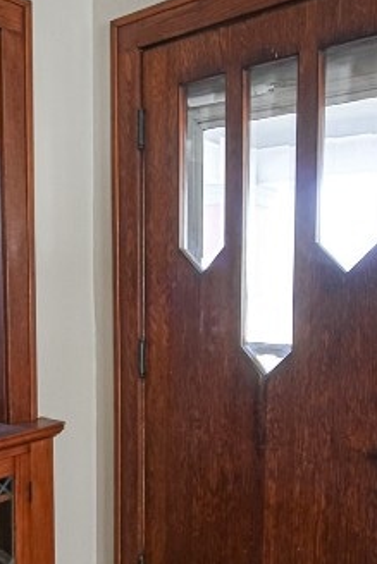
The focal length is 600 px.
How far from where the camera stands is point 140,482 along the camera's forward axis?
2.11m

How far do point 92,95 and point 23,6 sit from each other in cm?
38

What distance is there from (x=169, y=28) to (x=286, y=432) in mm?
1334

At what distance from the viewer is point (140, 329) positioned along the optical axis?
6.91 feet

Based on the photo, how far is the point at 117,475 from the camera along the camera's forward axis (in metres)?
2.15

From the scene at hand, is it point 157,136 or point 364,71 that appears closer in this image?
point 364,71

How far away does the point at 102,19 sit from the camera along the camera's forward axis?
222 cm

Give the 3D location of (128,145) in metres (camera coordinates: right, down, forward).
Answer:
(-0.22, -0.47, 2.12)

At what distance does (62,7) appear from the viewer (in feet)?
7.03

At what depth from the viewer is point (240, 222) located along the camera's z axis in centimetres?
191

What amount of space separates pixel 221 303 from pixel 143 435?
56 cm

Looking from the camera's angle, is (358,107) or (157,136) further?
(157,136)

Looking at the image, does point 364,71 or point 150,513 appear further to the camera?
point 150,513

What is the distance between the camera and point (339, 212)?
1.76m

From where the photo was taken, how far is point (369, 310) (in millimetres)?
1702

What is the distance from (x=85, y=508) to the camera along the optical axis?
86.9 inches

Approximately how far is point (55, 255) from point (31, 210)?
7.6 inches

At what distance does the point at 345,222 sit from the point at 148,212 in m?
0.66

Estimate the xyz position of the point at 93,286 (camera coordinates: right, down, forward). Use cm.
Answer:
(-36, 2, 225)

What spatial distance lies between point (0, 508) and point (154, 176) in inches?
47.4

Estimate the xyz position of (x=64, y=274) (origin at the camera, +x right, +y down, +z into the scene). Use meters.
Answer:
(-0.45, -0.02, 2.14)
